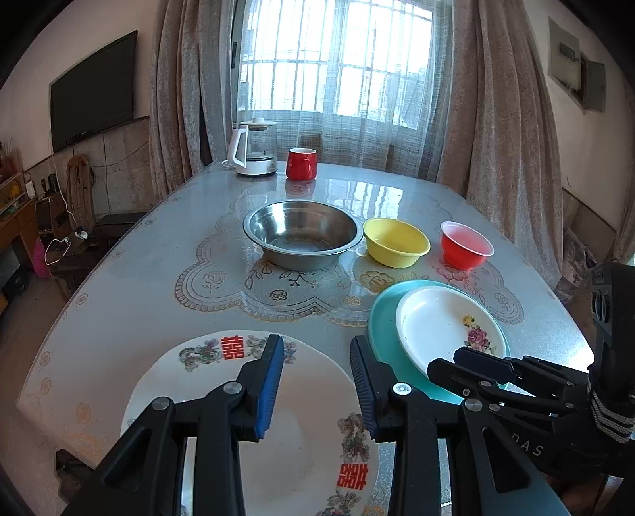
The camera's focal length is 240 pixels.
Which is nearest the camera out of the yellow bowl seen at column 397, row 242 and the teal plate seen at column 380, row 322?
The teal plate
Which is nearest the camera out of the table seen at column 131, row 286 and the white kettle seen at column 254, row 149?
The table
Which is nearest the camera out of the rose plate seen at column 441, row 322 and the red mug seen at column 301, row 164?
The rose plate
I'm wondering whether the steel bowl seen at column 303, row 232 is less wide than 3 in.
No
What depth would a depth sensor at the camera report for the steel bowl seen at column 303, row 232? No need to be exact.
16 in
